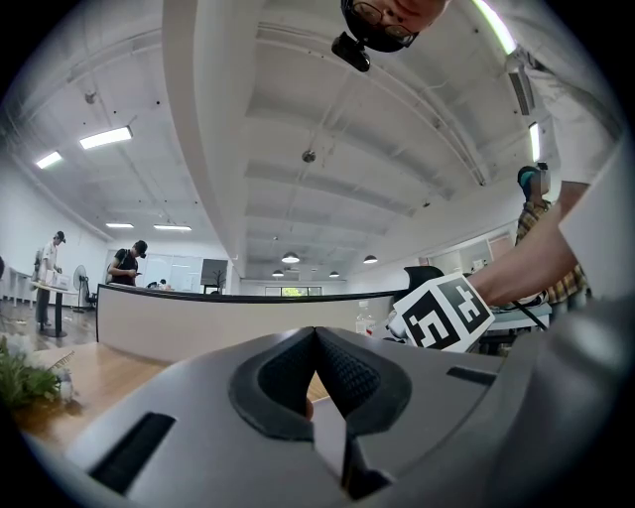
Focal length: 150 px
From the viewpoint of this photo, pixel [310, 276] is 6421 mm away.
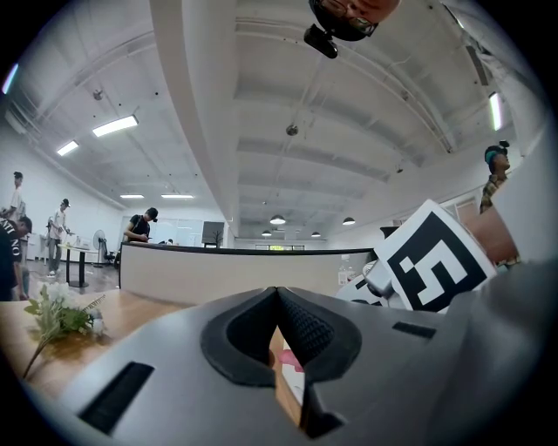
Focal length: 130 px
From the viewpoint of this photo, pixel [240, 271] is 576 mm away.
